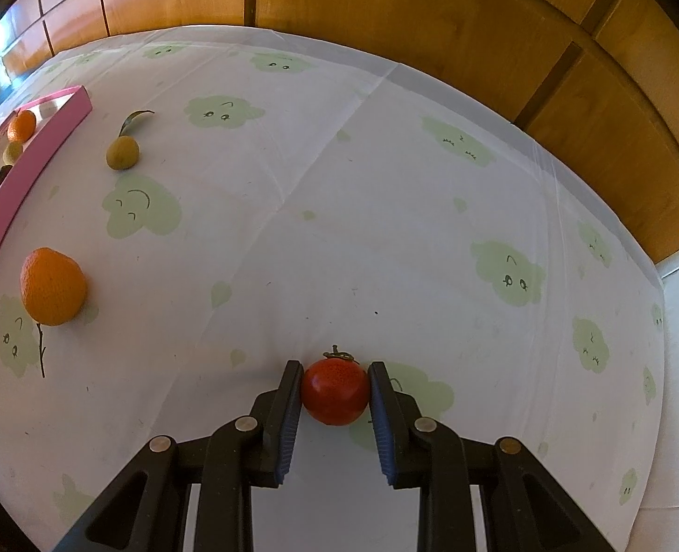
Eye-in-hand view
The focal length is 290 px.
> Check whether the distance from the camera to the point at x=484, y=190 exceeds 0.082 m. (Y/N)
Y.
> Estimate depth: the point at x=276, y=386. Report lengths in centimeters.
Estimated at 11.7 cm.
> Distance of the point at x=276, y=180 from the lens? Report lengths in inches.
Roughly 6.3 in from the viewpoint.
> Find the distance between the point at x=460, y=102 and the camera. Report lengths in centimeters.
The point at x=460, y=102 sits about 24.5 cm away.
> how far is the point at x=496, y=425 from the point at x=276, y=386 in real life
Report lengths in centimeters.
Looks like 12.1 cm.
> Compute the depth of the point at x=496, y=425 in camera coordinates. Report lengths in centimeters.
The point at x=496, y=425 sits about 12.7 cm away.
